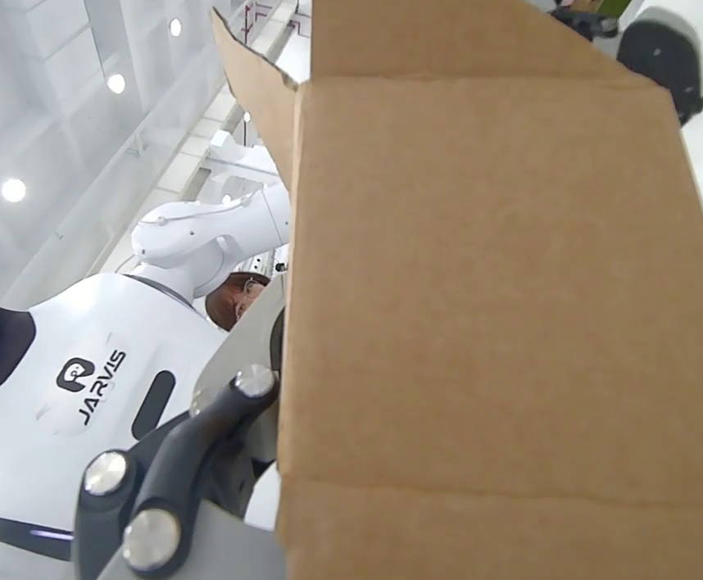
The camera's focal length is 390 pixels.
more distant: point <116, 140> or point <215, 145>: point <215, 145>
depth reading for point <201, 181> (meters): 5.9
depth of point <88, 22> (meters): 3.7
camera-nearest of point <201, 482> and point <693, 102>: point <201, 482>
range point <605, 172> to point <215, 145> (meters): 6.6
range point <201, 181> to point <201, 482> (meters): 6.5
